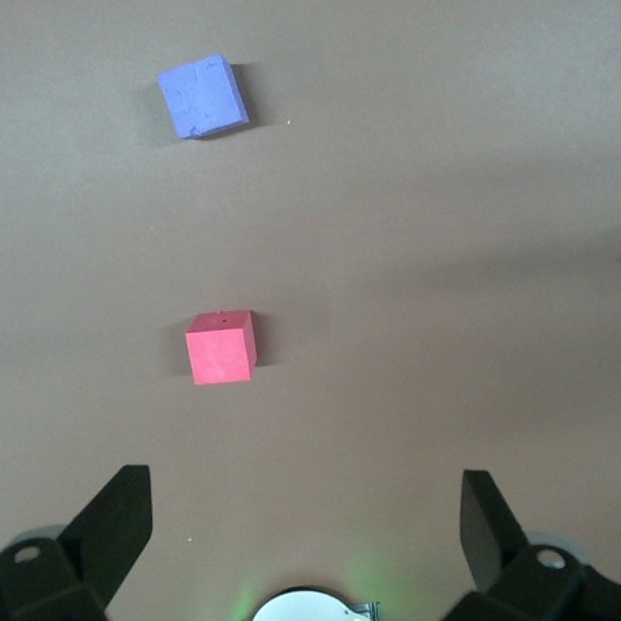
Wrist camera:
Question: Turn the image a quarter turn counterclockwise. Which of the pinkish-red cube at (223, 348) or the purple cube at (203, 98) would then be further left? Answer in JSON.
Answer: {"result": "the purple cube"}

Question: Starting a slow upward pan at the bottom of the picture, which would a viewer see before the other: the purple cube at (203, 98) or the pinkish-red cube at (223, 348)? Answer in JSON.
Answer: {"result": "the pinkish-red cube"}

